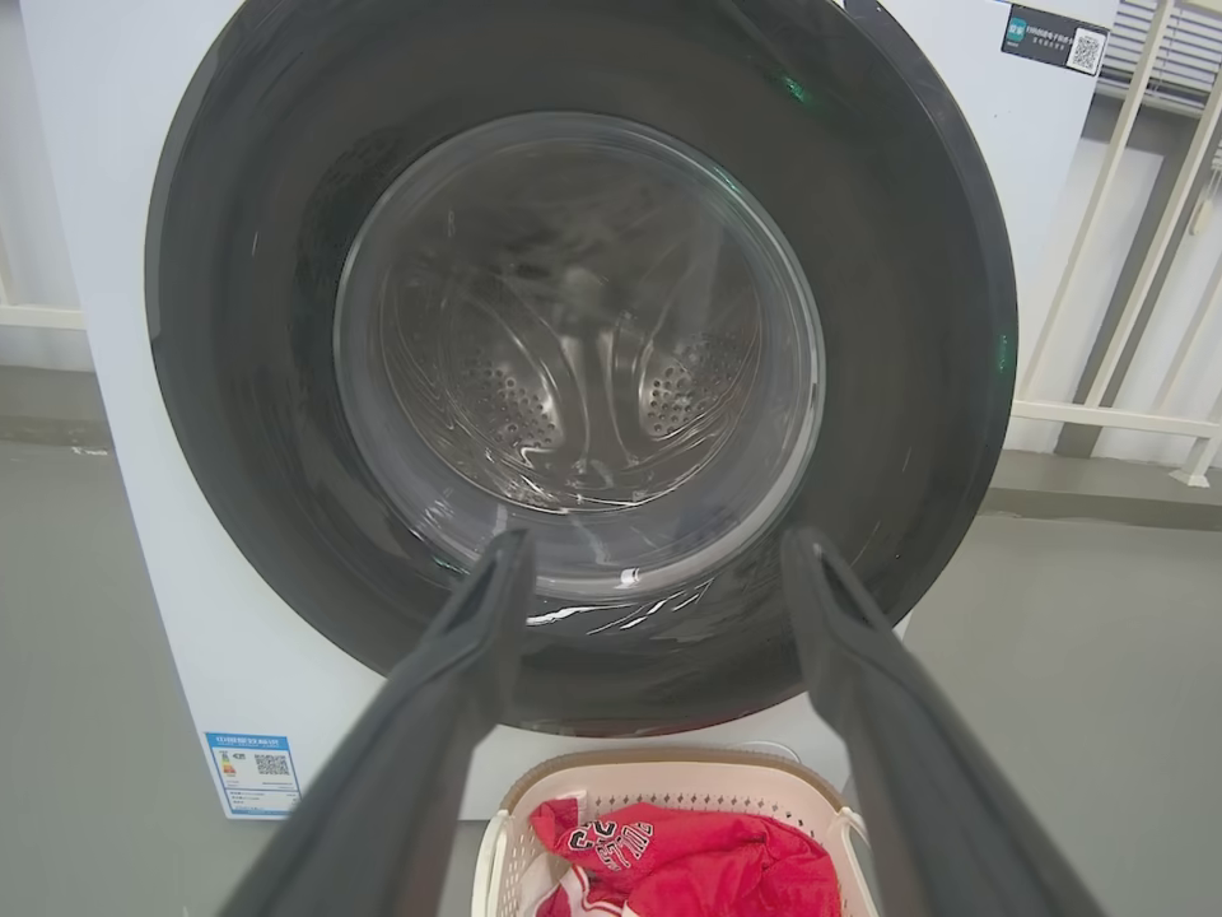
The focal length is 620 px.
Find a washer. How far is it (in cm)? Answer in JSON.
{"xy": [546, 263], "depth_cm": 40.6}
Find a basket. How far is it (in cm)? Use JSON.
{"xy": [682, 778], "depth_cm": 53.3}
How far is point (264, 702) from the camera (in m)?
0.487
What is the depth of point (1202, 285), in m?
1.427
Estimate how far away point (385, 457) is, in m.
0.433
